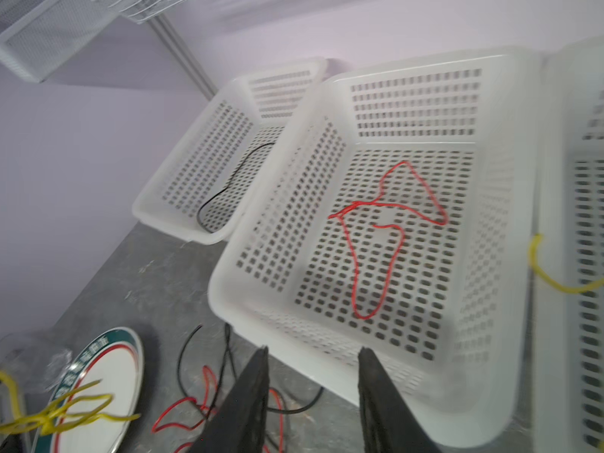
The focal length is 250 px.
Break down the path from the hand to the white basket at (441, 112) into its three gripper-frame parts. (in millimetres) No need to be exact.

Right 174mm, then up 52mm, then forward 296mm.

